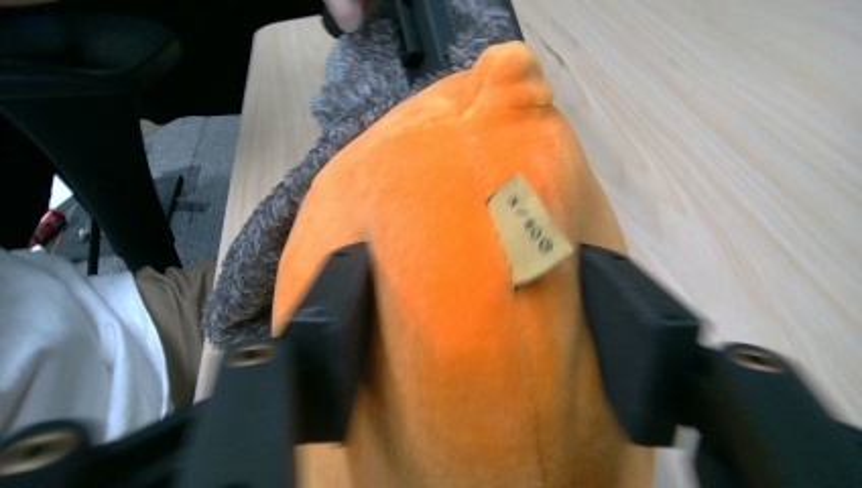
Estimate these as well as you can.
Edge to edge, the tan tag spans 11 mm.
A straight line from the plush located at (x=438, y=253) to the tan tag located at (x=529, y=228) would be 18 mm long.
